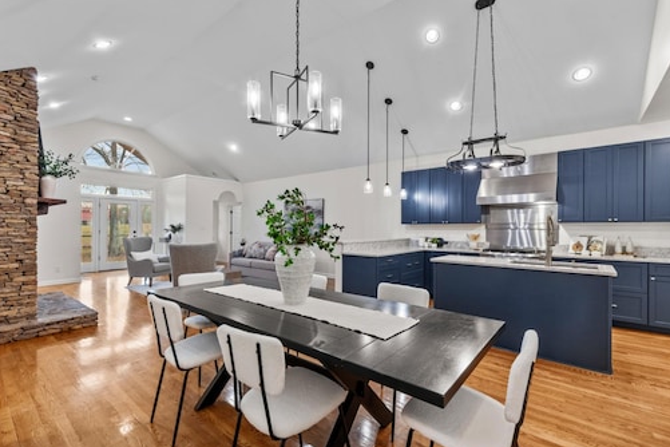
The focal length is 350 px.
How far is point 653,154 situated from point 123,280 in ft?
29.6

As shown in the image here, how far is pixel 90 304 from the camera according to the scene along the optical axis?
5.34m

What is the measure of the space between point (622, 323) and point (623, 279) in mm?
550

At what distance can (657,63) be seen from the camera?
3.28 metres

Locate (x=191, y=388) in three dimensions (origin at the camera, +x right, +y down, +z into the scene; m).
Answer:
(-1.09, 1.27, 2.68)

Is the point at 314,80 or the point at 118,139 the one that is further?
the point at 118,139

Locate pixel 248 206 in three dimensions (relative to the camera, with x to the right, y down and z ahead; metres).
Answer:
(-2.46, -0.45, 10.14)

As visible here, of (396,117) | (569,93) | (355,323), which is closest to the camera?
(355,323)

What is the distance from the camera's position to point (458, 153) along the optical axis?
5.80m

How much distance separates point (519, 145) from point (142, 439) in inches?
229

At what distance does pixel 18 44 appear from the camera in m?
2.82

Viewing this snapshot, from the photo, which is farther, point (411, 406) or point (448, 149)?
point (448, 149)

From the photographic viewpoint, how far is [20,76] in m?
3.89

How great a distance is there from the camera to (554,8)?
11.7 feet

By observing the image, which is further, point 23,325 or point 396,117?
point 396,117

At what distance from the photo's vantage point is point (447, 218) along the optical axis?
6.00m

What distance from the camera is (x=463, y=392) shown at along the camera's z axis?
1.63 m

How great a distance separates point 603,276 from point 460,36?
2994mm

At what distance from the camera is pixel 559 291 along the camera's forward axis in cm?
309

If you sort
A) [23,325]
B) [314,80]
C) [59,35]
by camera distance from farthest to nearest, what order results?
[23,325] > [59,35] > [314,80]

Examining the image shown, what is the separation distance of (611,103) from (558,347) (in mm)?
3218

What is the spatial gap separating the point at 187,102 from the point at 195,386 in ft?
19.4

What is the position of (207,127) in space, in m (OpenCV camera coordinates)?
(-2.81, -2.10, 8.01)
